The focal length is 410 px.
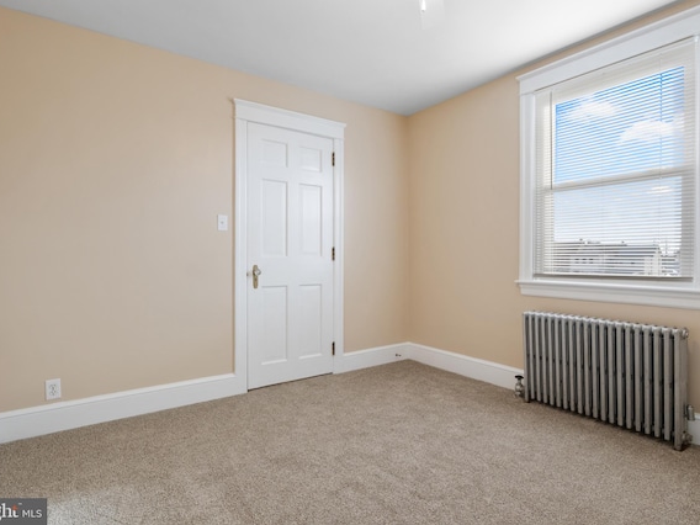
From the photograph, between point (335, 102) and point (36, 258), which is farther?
point (335, 102)

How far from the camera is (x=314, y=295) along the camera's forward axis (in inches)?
151

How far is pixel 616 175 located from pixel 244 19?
266cm

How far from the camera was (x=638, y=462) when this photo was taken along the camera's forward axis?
7.12ft

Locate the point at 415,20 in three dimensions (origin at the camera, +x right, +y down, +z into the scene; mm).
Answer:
(422, -1548, 2619)

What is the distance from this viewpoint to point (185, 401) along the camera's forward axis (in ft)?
10.2

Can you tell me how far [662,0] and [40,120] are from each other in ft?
12.6

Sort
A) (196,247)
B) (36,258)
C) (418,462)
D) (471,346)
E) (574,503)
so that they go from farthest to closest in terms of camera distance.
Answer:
(471,346)
(196,247)
(36,258)
(418,462)
(574,503)

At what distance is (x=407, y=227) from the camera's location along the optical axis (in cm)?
450

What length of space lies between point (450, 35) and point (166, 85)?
2.07 metres

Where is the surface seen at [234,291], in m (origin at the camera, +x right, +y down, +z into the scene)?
(-0.94, 0.24, 3.36)

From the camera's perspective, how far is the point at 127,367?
9.54 feet

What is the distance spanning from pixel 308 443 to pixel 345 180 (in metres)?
2.46

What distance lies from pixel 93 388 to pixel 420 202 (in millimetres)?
3269

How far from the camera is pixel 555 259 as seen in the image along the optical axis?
124 inches

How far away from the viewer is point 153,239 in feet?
9.87

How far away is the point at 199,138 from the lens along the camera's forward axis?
320 cm

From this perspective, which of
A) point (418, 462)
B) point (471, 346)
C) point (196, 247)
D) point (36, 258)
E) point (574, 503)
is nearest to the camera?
point (574, 503)

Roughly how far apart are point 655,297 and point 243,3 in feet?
10.2

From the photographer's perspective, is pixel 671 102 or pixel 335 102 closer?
pixel 671 102

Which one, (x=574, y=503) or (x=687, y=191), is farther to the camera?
(x=687, y=191)

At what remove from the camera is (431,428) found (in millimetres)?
2653

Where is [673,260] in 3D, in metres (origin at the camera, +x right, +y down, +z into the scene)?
(1.99, -0.01, 2.50)
